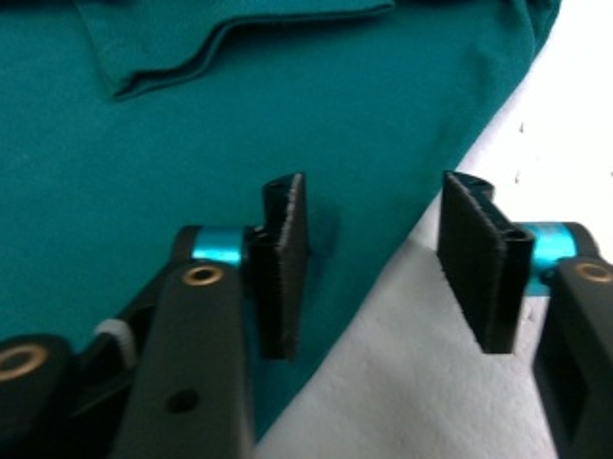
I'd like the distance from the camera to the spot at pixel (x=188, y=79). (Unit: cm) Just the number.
13.8

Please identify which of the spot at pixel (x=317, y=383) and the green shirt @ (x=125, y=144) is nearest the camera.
spot at pixel (x=317, y=383)

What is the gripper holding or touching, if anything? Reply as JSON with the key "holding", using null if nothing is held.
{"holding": null}

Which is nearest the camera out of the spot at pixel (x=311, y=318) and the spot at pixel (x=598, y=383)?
spot at pixel (x=598, y=383)

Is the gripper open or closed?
The gripper is open, with a clear gap between its two fingers.

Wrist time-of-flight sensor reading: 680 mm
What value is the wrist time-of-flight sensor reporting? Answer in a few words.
680 mm

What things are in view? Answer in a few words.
Gripper fingers, teal-green fabric, white surface

